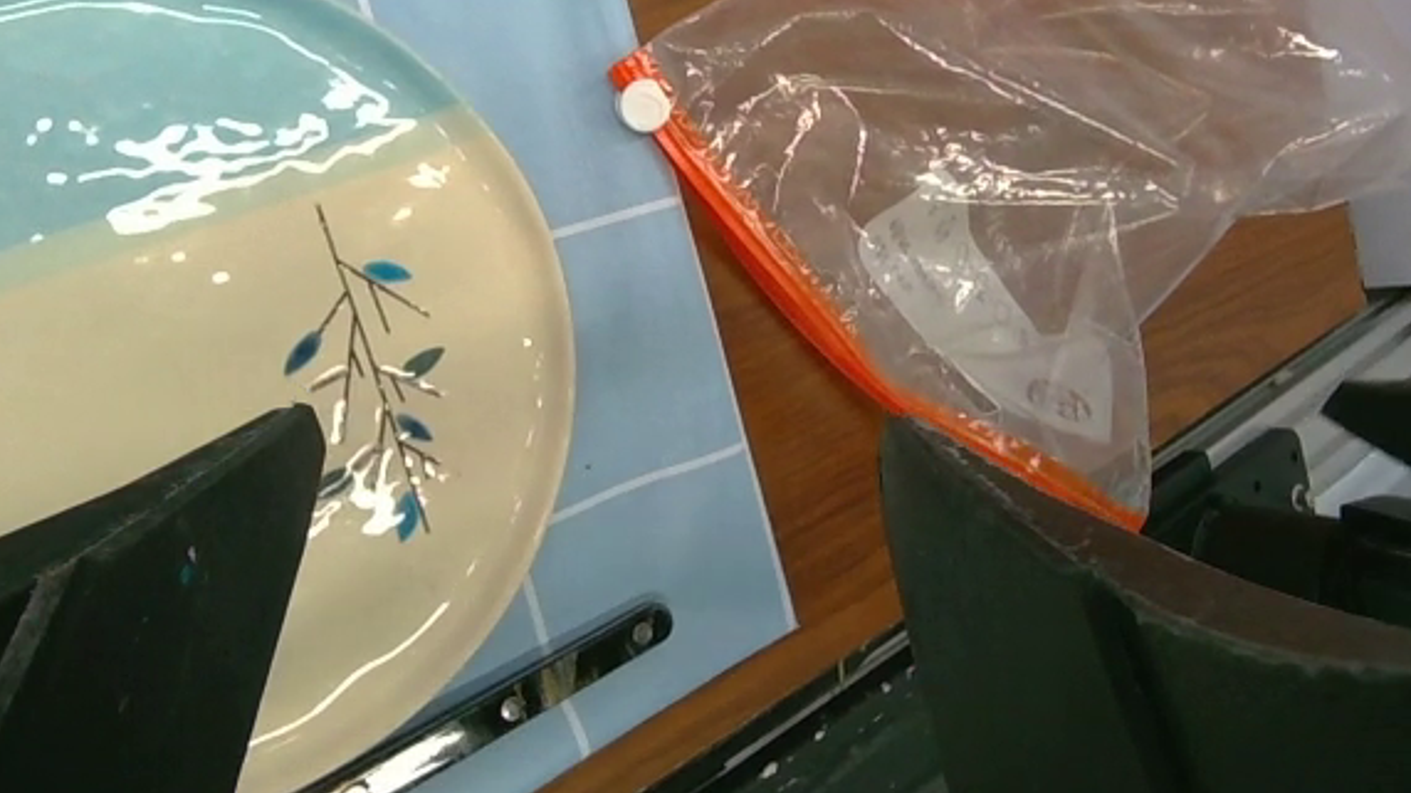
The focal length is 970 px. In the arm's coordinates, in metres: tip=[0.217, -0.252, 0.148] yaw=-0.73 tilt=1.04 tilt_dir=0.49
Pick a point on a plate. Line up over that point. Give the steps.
Plate: pixel (164, 201)
Going straight down, the gripper lands at: (374, 411)
Error right in the picture ≈ -0.053 m
Error up in the picture ≈ 0.050 m
Picture right, in the arm's axes = (cos(yaw), sin(yaw)) = (cos(-0.73), sin(-0.73)) = (0.745, -0.667)
Picture up, in the arm's axes = (-sin(yaw), cos(yaw)) = (0.667, 0.745)
Move = error right × picture right + error up × picture up = -0.053 × (0.745, -0.667) + 0.050 × (0.667, 0.745) = (-0.006, 0.073) m
Goal = tip + move = (0.217, -0.252) + (-0.006, 0.073) = (0.211, -0.179) m
Distance to move = √((-0.006)² + 0.073²) = 0.073 m
Lined up before the move (within 0.02 m)? 0.073 ≥ 0.02, so no
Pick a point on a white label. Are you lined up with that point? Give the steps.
White label: pixel (920, 255)
Going straight down, the gripper lands at: (374, 411)
Error right in the picture ≈ 0.180 m
Error up in the picture ≈ 0.051 m
Picture right, in the arm's axes = (cos(yaw), sin(yaw)) = (cos(-0.73), sin(-0.73)) = (0.745, -0.667)
Picture up, in the arm's axes = (-sin(yaw), cos(yaw)) = (0.667, 0.745)
Move = error right × picture right + error up × picture up = 0.180 × (0.745, -0.667) + 0.051 × (0.667, 0.745) = (0.168, -0.082) m
Goal = tip + move = (0.217, -0.252) + (0.168, -0.082) = (0.385, -0.334) m
Distance to move = √(0.168² + (-0.082)²) = 0.187 m
Lined up (within 0.02 m)? 0.187 ≥ 0.02, so no
